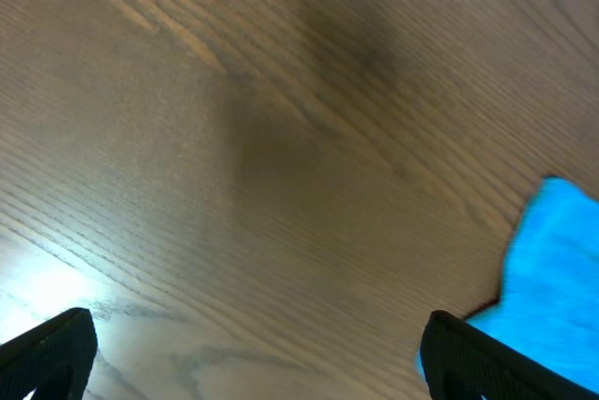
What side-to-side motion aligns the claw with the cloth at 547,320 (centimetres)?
For the cloth at 547,320: 28.6 centimetres to the right.
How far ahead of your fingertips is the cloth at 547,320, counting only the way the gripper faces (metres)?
Estimated 0.192 metres.
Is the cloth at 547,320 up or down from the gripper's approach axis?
For pointing at the cloth at 547,320, the required vertical shift in gripper coordinates is down.
